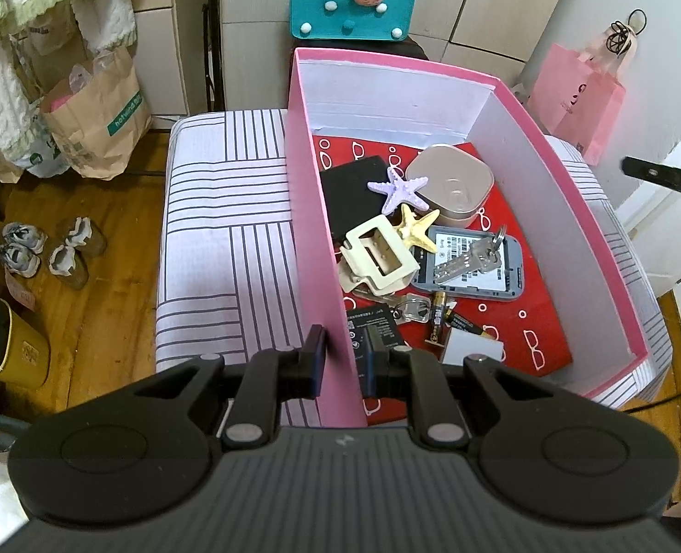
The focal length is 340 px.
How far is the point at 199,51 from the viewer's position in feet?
3.103

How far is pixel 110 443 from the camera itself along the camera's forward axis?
0.168 feet

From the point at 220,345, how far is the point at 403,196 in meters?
0.182

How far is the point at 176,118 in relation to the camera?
3.617 feet

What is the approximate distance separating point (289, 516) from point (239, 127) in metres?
0.359

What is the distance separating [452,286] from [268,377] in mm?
209

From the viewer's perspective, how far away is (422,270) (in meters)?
0.267

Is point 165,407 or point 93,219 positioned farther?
point 93,219

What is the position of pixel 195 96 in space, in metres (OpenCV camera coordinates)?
(-0.541, -0.658, 1.069)

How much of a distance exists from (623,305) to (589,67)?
908mm

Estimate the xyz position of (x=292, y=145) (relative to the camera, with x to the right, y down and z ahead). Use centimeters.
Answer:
(-3.7, -10.2, 25.3)

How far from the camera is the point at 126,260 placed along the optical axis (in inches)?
36.39

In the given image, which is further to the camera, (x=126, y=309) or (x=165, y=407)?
(x=126, y=309)

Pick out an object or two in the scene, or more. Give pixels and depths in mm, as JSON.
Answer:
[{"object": "box", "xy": [319, 226], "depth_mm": 167}]

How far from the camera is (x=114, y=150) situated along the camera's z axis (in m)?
0.801

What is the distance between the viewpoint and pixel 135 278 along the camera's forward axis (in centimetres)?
90.5

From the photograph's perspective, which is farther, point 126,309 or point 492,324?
point 126,309

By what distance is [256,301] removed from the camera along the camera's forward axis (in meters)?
0.249
